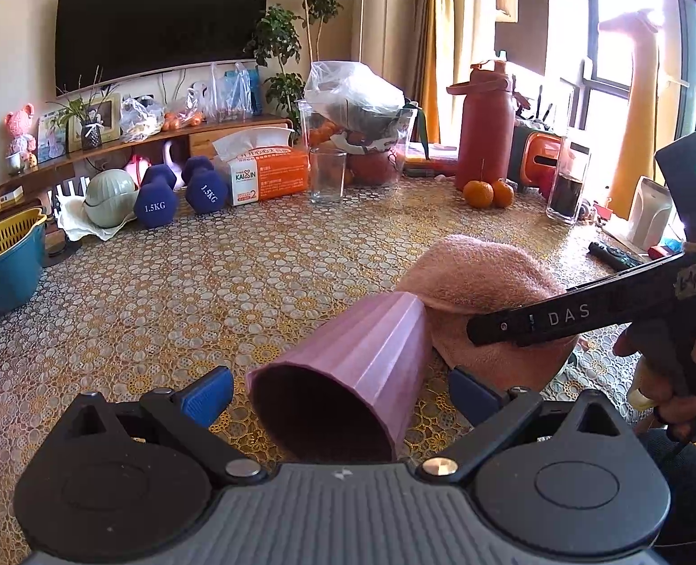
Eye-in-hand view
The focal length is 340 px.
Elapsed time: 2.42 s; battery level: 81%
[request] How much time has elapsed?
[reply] 2.42 s
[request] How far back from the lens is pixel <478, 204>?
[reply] 51.6 cm
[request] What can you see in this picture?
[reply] A gripper faces a table with a lace-patterned cover, where a ribbed purple container lies on its side by a pink cloth, with various household items, a TV and a window behind.
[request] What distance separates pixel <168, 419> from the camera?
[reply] 7.5 cm
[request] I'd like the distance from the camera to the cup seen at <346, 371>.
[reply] 12.0 cm
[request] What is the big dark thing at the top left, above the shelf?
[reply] A television screen
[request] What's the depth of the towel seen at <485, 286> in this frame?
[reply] 19.1 cm
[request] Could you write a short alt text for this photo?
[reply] Gripper's view of a cluttered household table in a sunlit room.
